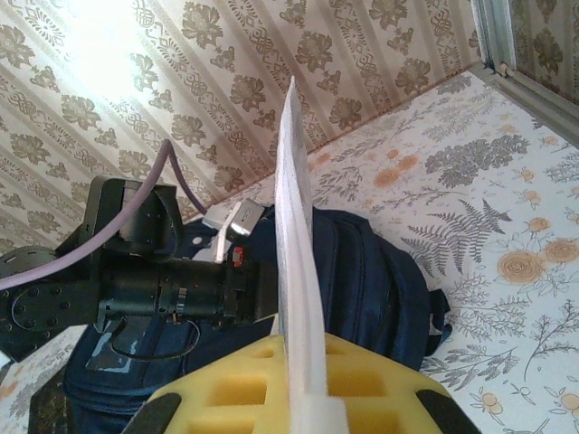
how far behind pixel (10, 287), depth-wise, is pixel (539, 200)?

In this image, pixel (539, 200) is behind pixel (10, 287) by roughly 0.163 m.

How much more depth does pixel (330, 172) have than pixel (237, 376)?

Compared with pixel (237, 376), pixel (330, 172) is farther from the lens by 0.567 m.

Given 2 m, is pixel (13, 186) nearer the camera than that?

Yep

